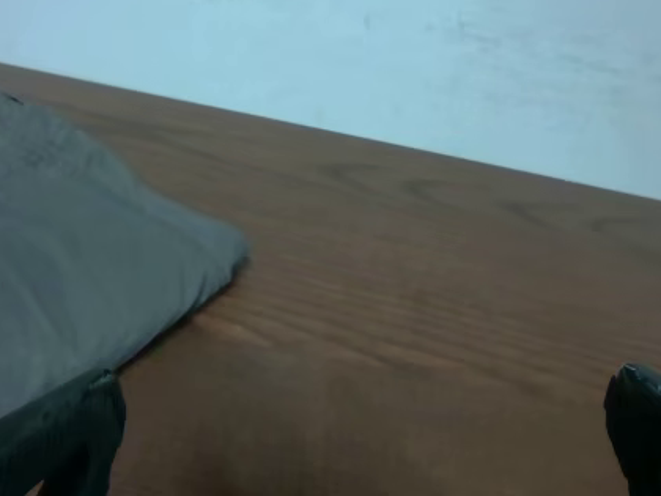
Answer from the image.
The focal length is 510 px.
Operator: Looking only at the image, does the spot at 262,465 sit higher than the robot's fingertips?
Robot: No.
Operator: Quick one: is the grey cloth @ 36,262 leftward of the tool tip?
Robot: Yes.
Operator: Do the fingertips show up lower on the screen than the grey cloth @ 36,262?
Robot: Yes.
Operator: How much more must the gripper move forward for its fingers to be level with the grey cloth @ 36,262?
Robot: 161 mm.
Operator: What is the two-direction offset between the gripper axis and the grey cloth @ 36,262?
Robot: Left 176 mm / down 71 mm.
